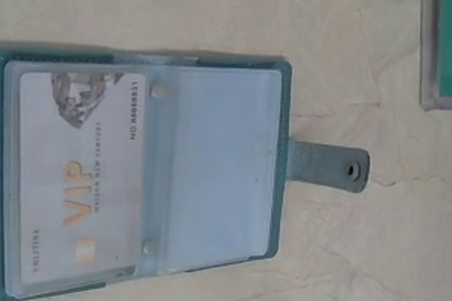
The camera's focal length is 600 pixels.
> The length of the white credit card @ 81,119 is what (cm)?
8.6 cm
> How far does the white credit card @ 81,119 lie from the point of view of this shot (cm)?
24.2 cm
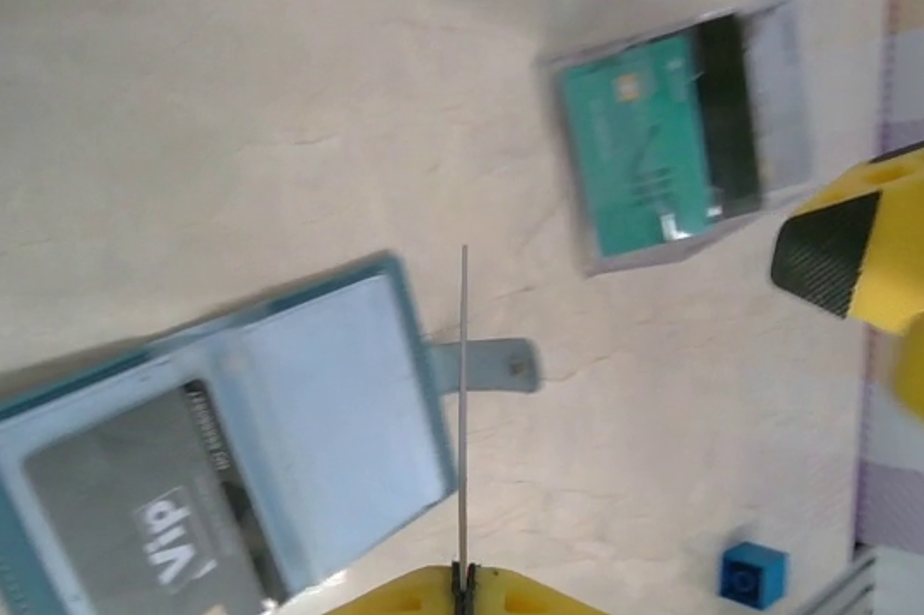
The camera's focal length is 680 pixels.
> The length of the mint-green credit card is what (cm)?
8.9 cm
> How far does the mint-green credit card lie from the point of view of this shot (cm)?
30.6 cm
